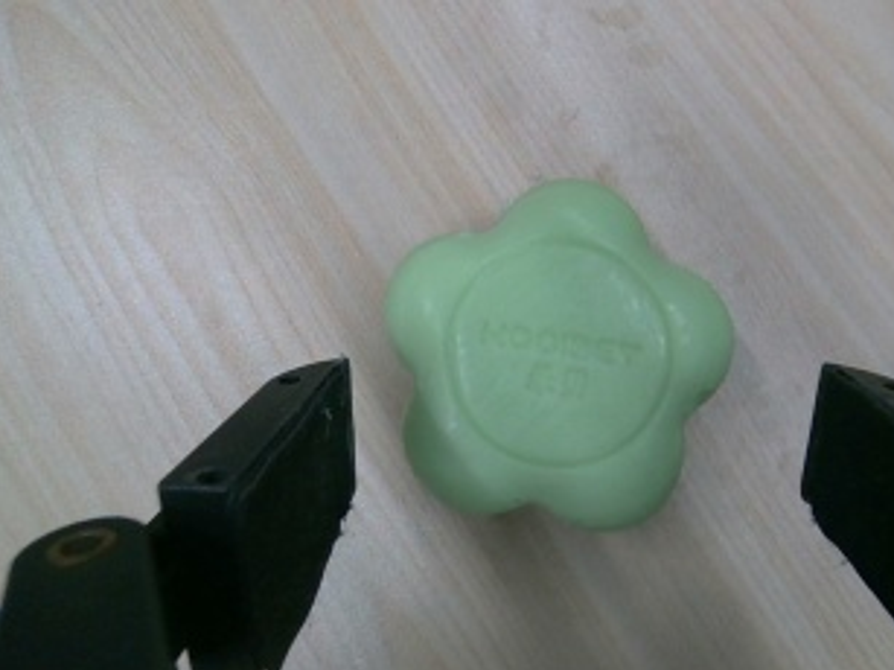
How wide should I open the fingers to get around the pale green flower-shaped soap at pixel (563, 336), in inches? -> 2.3 inches
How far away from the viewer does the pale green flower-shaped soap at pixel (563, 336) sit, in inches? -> 4.2 inches
